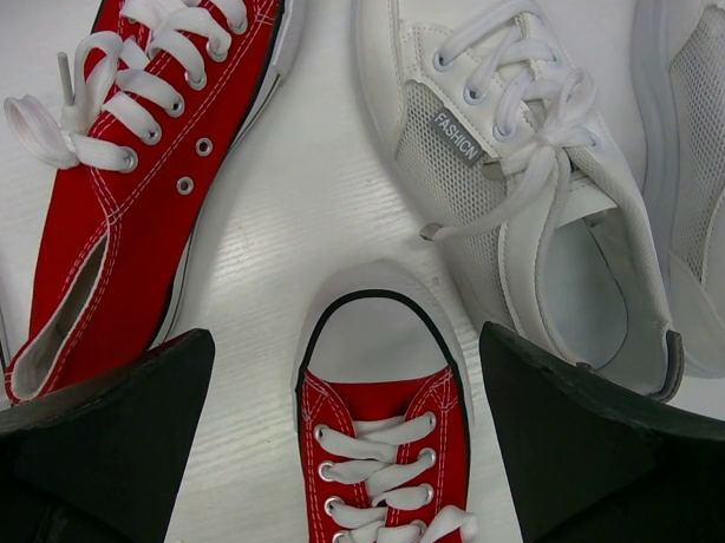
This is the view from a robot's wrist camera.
The z-distance from the camera to pixel (641, 165) is 9.8 inches.
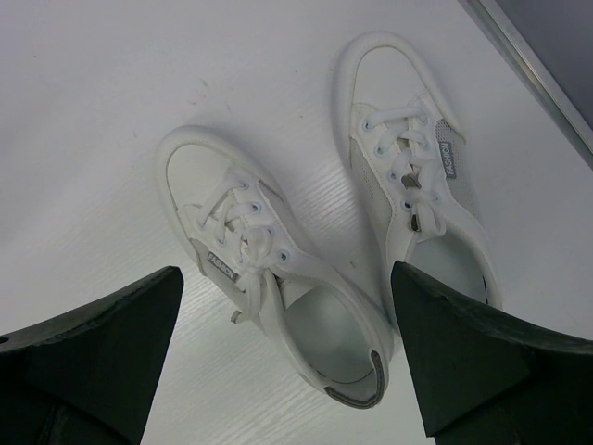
The z-distance from the camera to pixel (313, 369) is 9.2 inches.
